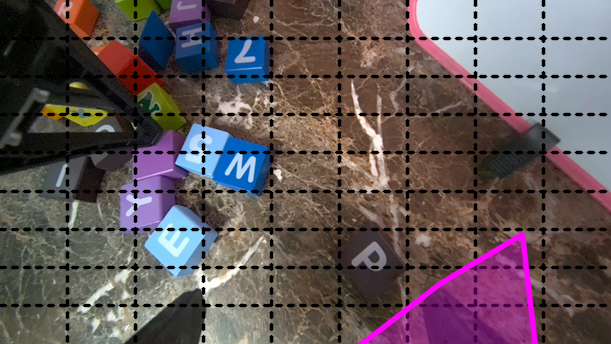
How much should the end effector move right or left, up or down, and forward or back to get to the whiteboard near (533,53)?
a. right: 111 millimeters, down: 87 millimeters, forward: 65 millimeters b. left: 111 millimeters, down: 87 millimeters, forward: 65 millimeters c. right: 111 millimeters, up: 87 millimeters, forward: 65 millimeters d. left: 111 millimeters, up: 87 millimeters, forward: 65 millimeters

c

